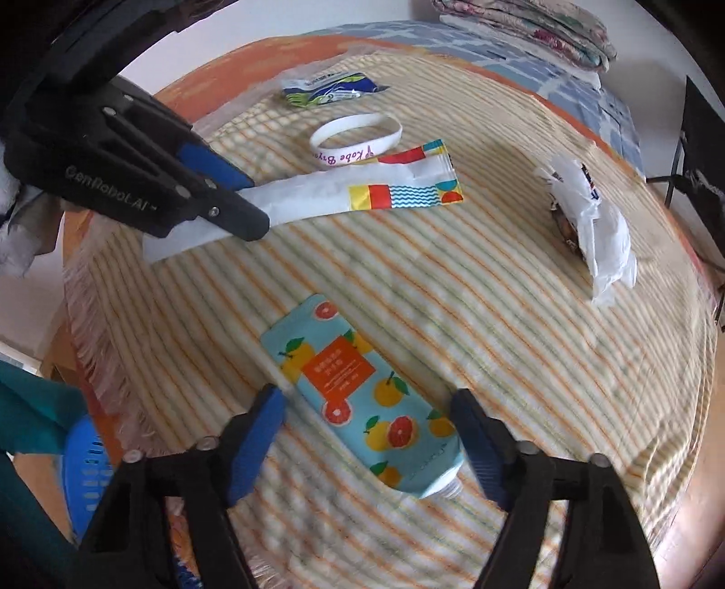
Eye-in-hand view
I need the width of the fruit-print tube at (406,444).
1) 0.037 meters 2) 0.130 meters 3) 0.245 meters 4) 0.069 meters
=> 1
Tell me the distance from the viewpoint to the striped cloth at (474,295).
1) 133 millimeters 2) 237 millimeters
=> 1
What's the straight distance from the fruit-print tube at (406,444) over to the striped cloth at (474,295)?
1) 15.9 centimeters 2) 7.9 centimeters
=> 2
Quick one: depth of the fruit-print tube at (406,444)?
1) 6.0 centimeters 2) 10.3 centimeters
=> 2
